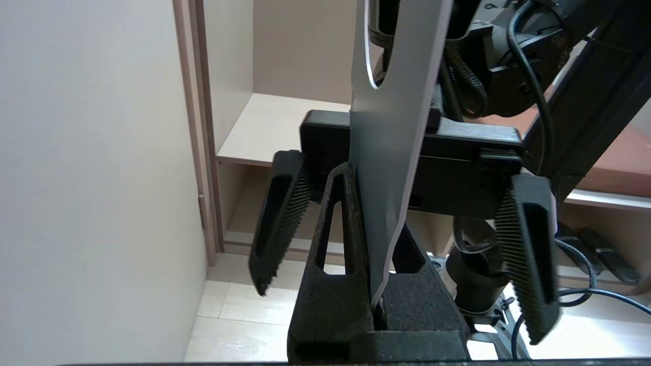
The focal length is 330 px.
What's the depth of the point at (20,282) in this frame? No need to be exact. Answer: 0.32 metres
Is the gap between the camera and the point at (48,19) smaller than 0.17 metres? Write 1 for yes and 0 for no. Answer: 0
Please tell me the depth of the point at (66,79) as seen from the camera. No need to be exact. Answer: 0.36 metres
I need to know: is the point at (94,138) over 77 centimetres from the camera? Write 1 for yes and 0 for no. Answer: 0
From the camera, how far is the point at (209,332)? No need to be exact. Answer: 0.98 metres
